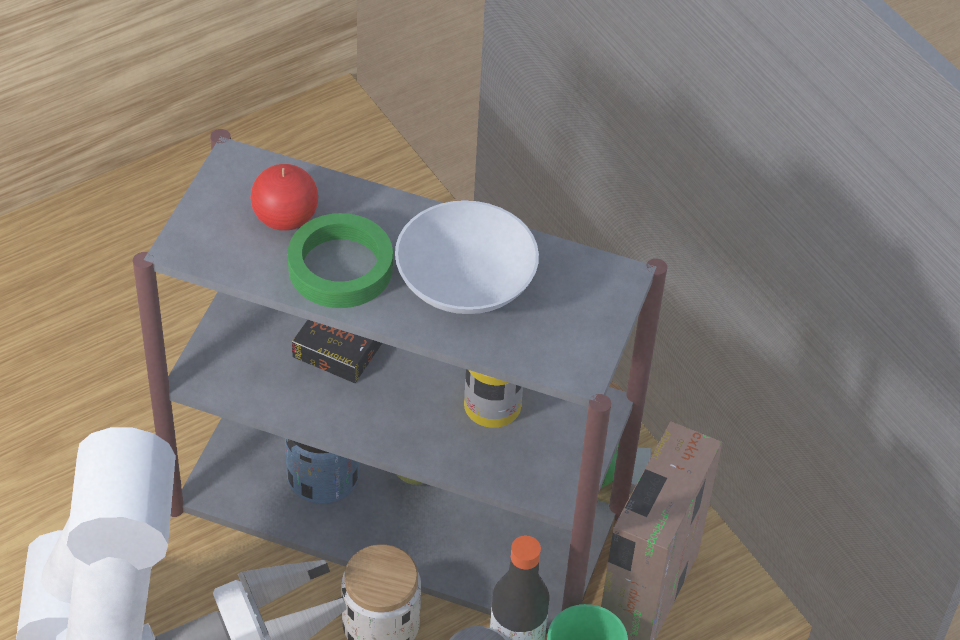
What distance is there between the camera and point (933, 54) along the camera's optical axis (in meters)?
2.190

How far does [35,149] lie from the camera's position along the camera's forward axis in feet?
8.830

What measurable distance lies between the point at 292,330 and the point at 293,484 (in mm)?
207

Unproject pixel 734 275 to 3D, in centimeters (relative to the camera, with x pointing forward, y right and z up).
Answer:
(271.6, 32.4, 5.7)

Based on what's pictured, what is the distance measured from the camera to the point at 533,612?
222.9 centimetres

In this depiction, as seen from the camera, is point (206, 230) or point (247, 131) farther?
point (247, 131)

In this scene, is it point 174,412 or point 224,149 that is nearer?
point 224,149

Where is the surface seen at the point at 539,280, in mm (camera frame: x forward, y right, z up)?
(2128, 59, 39)

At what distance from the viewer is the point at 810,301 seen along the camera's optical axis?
2579 millimetres

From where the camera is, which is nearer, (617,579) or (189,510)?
(617,579)

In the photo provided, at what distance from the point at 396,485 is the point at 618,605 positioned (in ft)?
1.057

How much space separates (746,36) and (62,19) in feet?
2.679

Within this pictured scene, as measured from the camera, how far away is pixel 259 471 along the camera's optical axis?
2.489 m

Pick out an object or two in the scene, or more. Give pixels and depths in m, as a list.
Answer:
- jar [381,595]: 2.284 m

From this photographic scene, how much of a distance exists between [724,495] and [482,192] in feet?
2.083

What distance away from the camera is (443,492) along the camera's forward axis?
2.481 metres

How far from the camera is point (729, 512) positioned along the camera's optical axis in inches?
118.39

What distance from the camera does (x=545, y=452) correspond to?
7.411 feet
